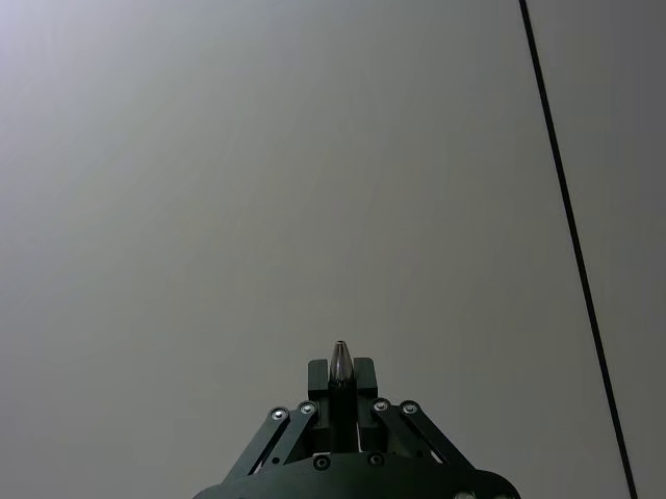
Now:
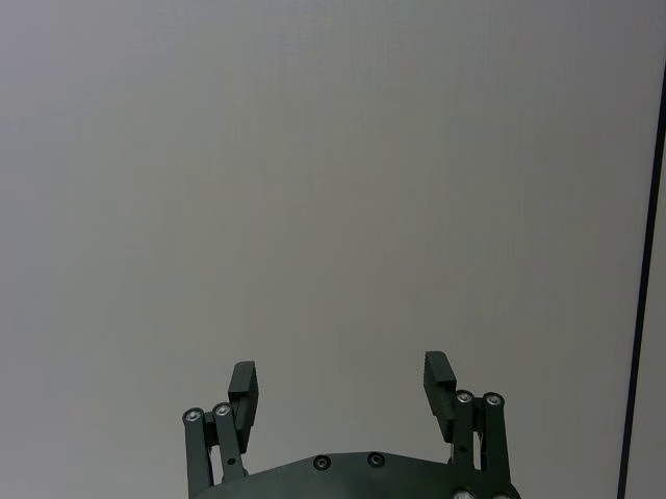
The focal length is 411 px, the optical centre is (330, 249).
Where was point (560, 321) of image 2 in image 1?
[551, 454]
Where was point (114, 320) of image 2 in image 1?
[203, 473]
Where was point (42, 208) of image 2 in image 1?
[147, 391]
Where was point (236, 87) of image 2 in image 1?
[275, 300]
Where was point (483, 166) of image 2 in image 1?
[459, 340]
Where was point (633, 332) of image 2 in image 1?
[615, 460]
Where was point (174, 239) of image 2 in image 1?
[242, 408]
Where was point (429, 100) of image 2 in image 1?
[409, 297]
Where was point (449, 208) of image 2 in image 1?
[440, 372]
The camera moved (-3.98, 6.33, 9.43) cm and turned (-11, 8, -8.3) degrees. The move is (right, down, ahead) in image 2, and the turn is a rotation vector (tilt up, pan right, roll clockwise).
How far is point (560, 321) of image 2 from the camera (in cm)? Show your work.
Same point in image 1: (551, 454)
Lens distortion: small
Without the rotation = (551, 454) rotated by (11, -8, 8.3) degrees = (447, 377)
Disparity in x = 447 - 560 = -113 px
Pixels from centre = 447 - 330 = 117 px
Depth = (focal length * move right - pixels from centre * move ahead) / disparity = (411 * (-3.98) - 117 * 9.43) / (-113) = (-1635.78 - 1103.31) / (-113) = -2739.09 / (-113) = 24.2 cm
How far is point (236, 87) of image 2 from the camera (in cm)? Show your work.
Same point in image 1: (275, 300)
Lens distortion: small
Without the rotation = (275, 300) rotated by (11, -8, 8.3) degrees = (214, 208)
Disparity in y = 208 - 87 = 121 px
Pixels from centre = 208 - 249 = -41 px
Depth = (focal length * move down - pixels from centre * move ahead) / disparity = (411 * 6.33 - (-41) * 9.43) / 121 = (2601.63 - (-386.63)) / 121 = 2988.26 / 121 = 24.7 cm
